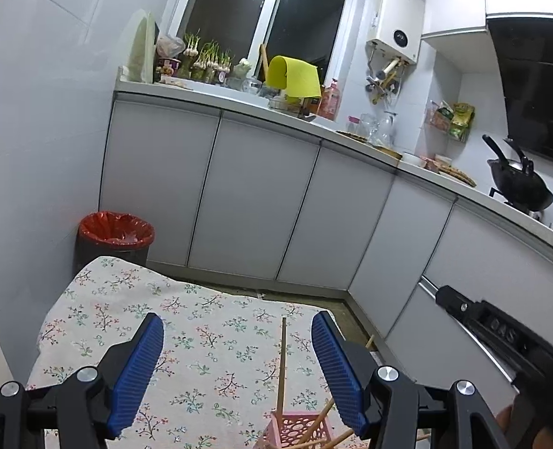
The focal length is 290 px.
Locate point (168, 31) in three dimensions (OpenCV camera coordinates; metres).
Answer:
(-0.575, -1.141, 1.290)

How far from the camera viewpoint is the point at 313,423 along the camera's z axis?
293 millimetres

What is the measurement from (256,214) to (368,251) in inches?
22.79

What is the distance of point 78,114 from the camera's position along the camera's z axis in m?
0.585

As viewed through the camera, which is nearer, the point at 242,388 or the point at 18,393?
the point at 18,393

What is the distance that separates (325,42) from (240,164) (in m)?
1.202

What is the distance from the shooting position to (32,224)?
0.451 meters

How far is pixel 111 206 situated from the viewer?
3.156ft

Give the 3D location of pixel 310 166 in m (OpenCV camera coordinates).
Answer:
(0.137, -0.229, 1.110)

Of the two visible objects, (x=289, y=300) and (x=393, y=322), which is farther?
(x=289, y=300)

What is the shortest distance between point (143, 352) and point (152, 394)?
0.349 meters

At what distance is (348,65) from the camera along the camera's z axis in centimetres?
154.2

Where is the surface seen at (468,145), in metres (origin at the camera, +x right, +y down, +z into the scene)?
(1.135, -0.478, 1.349)

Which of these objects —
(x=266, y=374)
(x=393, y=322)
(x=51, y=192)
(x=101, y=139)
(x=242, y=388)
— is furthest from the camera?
(x=393, y=322)

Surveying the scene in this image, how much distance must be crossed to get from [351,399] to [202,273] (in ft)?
3.768

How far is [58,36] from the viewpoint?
1.136ft

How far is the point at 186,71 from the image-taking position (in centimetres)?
134.3

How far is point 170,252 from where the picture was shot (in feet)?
3.578

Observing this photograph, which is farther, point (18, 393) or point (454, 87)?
point (454, 87)

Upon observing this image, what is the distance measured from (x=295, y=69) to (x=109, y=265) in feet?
3.717

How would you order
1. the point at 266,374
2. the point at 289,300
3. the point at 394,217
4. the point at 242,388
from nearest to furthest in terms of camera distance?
the point at 242,388
the point at 266,374
the point at 394,217
the point at 289,300

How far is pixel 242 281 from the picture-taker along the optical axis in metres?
1.228

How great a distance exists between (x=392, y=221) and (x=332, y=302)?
0.507m
